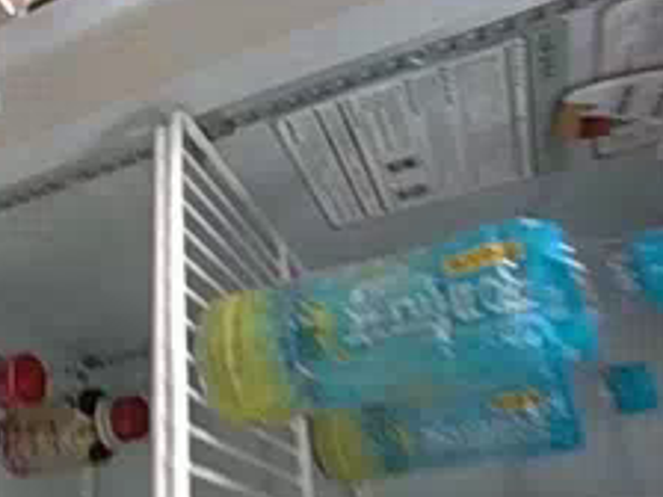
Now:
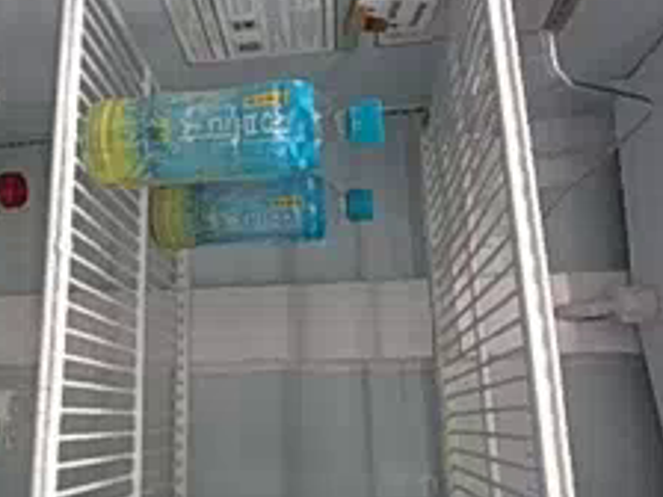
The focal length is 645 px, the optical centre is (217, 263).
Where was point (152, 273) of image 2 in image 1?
out of view
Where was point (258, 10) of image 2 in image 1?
[421, 139]
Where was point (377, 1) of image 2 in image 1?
[597, 92]
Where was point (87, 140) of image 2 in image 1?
[205, 359]
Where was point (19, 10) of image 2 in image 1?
[107, 195]
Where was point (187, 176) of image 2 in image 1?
[369, 396]
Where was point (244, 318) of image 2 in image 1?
out of view
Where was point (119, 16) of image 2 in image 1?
[237, 182]
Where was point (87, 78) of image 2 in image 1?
[197, 268]
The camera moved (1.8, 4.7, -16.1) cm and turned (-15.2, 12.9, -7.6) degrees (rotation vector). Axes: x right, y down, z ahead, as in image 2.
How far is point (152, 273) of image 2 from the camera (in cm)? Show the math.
Match in image 1: out of view, so can't triangulate
Depth ≈ 68.1 cm
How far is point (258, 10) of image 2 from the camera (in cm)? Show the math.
Match in image 1: (421, 139)
Lens distortion: small
With the camera's turn undone = (421, 139) rotated by (15.2, -12.9, 7.6) degrees = (306, -21)
Parallax in x = 306 − 258 = 48 px
Pixels from centre = 306 − 217 = 89 px
Depth = (focal length × move right − pixels from centre × move ahead) / parallax = (645 × 1.8 − 89 × (-16.1)) / 48 = (1161 − (-1432.9)) / 48 = 2593.9 / 48 = 54.0 cm
